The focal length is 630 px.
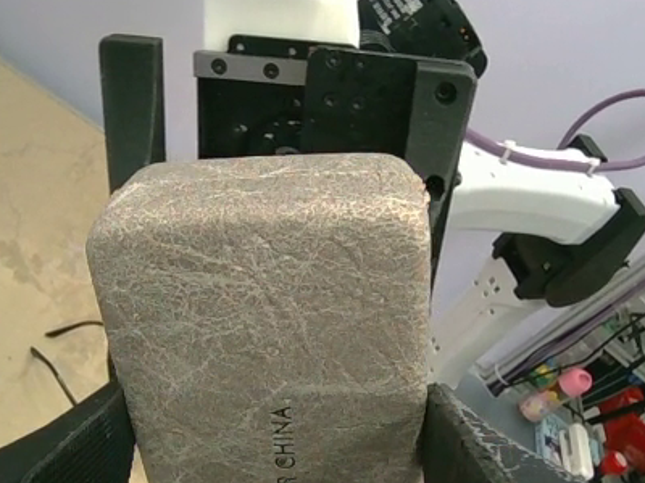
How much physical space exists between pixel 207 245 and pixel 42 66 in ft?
3.036

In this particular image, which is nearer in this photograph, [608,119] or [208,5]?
[208,5]

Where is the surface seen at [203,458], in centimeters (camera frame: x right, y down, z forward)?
(-2.7, 4.9, 13.7)

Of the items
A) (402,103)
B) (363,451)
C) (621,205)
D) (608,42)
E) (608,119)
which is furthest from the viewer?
(608,119)

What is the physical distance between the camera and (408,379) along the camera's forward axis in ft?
0.417

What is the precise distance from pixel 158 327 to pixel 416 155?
0.135m

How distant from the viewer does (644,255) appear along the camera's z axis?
915 millimetres

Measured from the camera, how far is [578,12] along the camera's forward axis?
0.769 m

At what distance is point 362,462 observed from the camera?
0.137 m

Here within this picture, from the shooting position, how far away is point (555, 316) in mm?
1012

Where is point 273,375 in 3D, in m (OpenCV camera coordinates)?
(-0.010, 0.028, 0.128)

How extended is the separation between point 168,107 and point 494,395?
0.702m

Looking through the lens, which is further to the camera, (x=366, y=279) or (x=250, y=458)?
(x=250, y=458)

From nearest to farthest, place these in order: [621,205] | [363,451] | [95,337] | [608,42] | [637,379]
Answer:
[363,451]
[621,205]
[95,337]
[608,42]
[637,379]

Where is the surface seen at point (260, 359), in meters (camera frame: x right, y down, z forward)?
(-0.013, 0.024, 0.126)

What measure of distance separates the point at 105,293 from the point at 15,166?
2.380ft

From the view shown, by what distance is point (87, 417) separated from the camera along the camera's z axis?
11.1 centimetres

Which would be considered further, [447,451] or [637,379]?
[637,379]

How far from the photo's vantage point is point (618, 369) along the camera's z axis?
4.816 ft

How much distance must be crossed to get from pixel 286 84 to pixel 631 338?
1353 mm

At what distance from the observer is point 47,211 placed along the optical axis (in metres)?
0.742

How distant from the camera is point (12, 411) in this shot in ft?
1.830

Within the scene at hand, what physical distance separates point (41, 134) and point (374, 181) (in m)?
0.810
